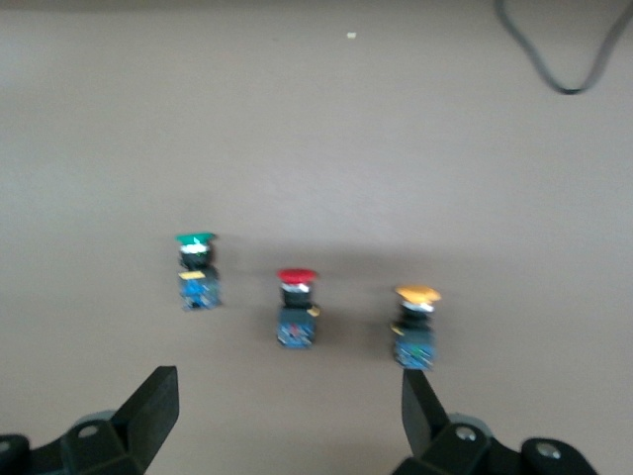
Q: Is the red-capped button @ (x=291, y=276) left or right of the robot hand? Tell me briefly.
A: Looks like left.
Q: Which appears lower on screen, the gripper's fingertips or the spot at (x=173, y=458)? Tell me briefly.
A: The spot at (x=173, y=458) is lower in the picture.
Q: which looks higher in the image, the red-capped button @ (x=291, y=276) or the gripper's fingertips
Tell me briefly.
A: The red-capped button @ (x=291, y=276) is higher in the image.
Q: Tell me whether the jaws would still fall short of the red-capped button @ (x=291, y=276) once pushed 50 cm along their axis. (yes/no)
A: no
